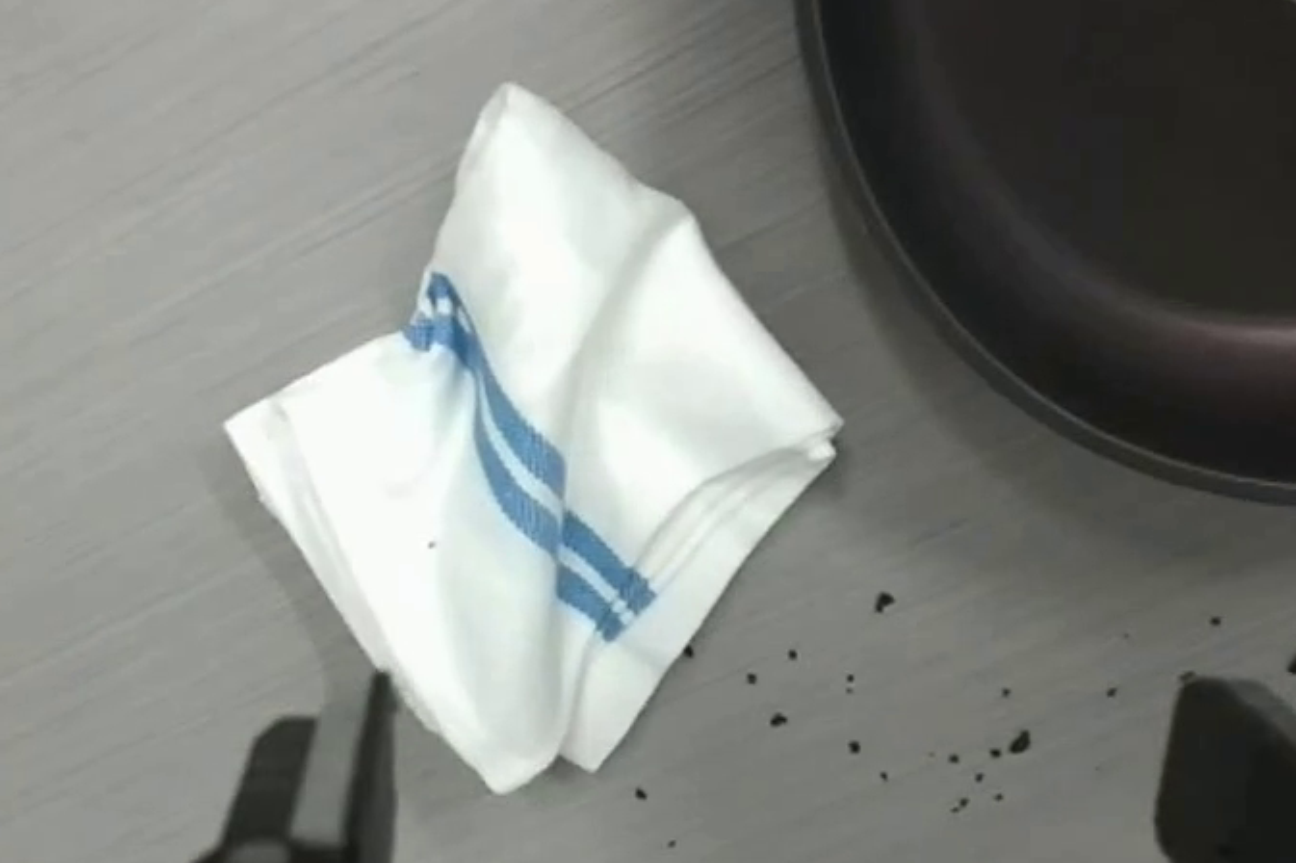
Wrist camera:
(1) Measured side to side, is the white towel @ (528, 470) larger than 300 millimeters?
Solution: no
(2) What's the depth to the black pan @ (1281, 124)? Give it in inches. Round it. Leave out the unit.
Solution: 15
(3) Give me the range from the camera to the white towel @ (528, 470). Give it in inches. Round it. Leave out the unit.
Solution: 16
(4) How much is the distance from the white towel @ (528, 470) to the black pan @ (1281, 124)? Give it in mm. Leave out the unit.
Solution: 229
